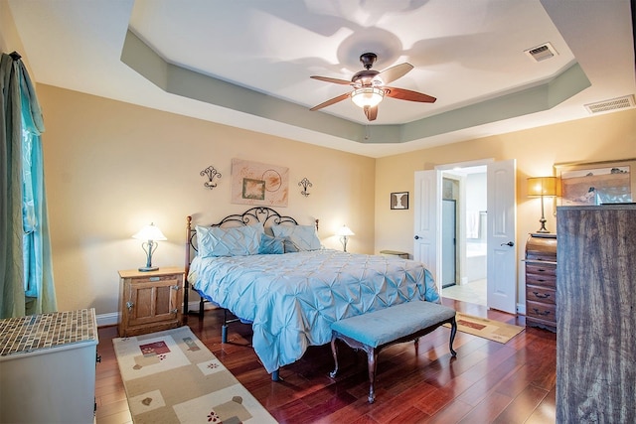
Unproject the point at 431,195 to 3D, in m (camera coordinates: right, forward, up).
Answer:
(2.01, 5.31, 0.30)

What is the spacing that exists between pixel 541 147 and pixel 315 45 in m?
3.48

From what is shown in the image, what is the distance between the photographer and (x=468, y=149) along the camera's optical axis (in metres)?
4.96

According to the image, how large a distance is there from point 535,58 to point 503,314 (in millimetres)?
3262

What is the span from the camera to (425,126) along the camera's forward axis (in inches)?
194

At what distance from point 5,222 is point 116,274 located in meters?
2.03

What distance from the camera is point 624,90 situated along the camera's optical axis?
9.90ft

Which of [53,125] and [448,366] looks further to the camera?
[53,125]

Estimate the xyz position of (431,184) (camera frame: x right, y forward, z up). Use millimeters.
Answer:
(2015, 5328, 493)

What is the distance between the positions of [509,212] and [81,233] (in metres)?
5.51

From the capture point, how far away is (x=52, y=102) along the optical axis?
3.23 m

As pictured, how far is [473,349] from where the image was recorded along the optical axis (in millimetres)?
3055

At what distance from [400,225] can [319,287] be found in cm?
388

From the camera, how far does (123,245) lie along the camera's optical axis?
11.9 feet

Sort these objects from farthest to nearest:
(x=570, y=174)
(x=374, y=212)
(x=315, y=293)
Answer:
(x=374, y=212), (x=570, y=174), (x=315, y=293)

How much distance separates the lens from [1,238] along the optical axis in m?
1.74

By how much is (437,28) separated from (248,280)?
273 cm

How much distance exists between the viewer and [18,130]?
6.14ft

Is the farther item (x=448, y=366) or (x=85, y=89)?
(x=85, y=89)

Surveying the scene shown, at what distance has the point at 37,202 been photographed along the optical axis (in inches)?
93.0

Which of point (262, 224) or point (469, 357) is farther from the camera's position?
point (262, 224)

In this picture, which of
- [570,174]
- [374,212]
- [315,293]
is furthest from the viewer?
[374,212]

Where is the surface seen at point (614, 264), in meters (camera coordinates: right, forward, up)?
(0.95, 0.97, -0.17)
